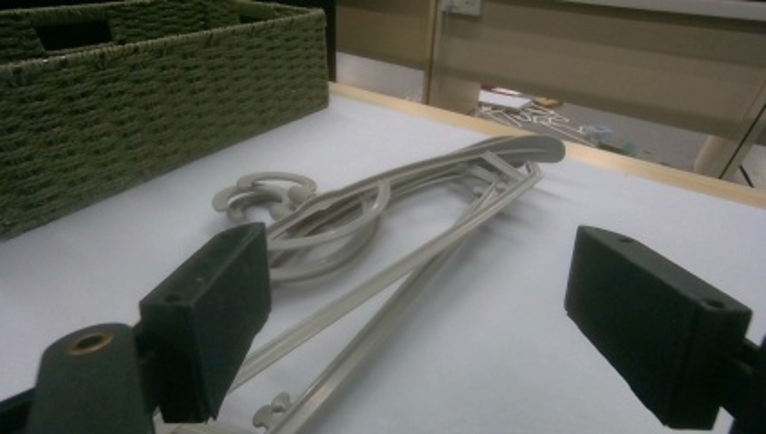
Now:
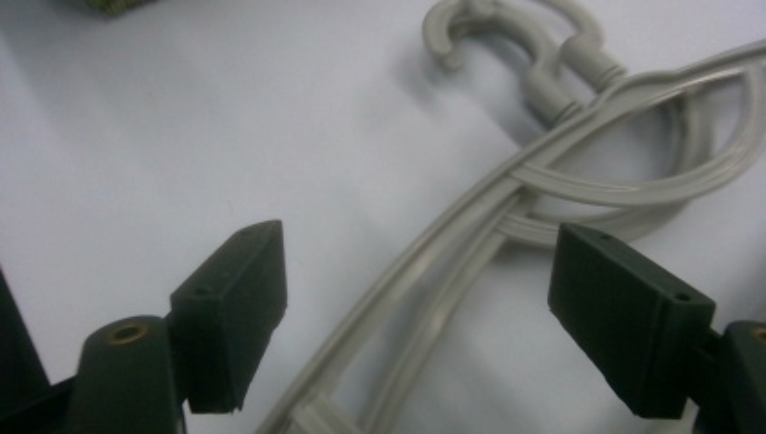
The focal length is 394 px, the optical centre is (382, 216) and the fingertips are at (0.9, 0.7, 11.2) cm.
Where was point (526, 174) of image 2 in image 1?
[271, 243]
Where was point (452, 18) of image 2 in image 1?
[232, 194]
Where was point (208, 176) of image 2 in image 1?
[69, 305]
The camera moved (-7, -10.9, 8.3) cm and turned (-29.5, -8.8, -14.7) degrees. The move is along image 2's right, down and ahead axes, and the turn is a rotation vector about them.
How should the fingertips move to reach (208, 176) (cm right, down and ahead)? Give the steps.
Match in image 1: (69, 305)
Lens distortion: small
Corrected for the turn = (69, 305) rotated by (29.5, 8.8, 14.7) degrees = (155, 27)
Shift in y = 27 − 176 = -149 px
Pixels from centre = 27 − 216 = -189 px
Depth = (focal length × move down − pixels from centre × move ahead) / shift = (394 × (-10.9) − (-189) × 8.3) / (-149) = (-4294.6 − (-1568.7)) / (-149) = -2725.9 / (-149) = 18.3 cm
Right of the camera = (x − centre x) × depth / focal length = (208 − 382) × 18.3 / 394 = -8.1 cm
Down from the camera = (y − centre y) × depth / focal length = (176 − 216) × 18.3 / 394 = -1.9 cm
From the fingertips = (right, down, depth) − fingertips = (-8.1, -1.9, 18.3) − (0.9, 0.7, 11.2) = (-9.0, -2.6, 7.1) cm
Between the fingers? no
